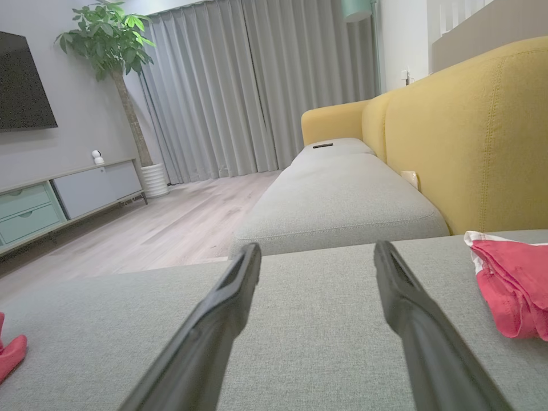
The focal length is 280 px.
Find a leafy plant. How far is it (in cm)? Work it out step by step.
Position in the image: (106, 39)
Edges: (62, 48), (142, 32)
Size in pixels = sqrt((142 - 62)**2 + (48 - 32)**2) = 82 px
Physical size ~ 76.9 cm
Distance from the camera = focal length * physical size / size in pixels = 280 * 76.9 / 82 = 262.6 cm
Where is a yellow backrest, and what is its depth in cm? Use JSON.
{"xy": [510, 127], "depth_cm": 51.9}
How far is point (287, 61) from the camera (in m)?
3.434
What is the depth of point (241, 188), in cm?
308.1
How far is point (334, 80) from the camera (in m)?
3.481
